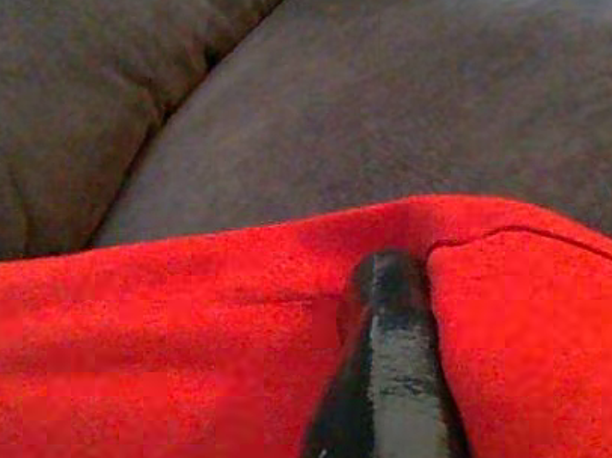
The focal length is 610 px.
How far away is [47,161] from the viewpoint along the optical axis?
0.851 feet

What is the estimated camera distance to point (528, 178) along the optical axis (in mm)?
200

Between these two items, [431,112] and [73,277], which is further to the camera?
[431,112]

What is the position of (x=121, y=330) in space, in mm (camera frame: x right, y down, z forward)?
(-35, 19, 115)

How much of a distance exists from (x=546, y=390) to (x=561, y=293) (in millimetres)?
14

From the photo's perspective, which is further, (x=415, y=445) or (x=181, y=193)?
(x=181, y=193)

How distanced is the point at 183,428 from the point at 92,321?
0.034m

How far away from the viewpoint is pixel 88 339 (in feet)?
0.384

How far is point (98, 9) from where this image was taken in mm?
309

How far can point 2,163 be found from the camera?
243mm

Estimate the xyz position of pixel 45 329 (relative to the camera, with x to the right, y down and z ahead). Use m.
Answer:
(-0.052, 0.020, 0.124)

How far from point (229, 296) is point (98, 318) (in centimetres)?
2.7

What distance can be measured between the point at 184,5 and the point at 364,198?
0.207 meters

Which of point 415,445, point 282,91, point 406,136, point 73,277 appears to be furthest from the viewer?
point 282,91

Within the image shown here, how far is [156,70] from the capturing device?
1.090 ft

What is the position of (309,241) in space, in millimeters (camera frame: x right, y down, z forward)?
(1, 3, 119)

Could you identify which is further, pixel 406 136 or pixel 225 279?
pixel 406 136

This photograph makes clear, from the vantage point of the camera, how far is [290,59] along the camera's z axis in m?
0.308

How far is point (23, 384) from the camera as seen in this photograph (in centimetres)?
11.5

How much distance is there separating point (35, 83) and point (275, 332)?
20.6 centimetres

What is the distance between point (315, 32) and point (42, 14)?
12.8 cm

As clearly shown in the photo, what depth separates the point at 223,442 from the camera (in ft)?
0.309

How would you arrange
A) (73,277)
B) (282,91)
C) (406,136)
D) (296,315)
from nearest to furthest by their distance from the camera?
(296,315)
(73,277)
(406,136)
(282,91)
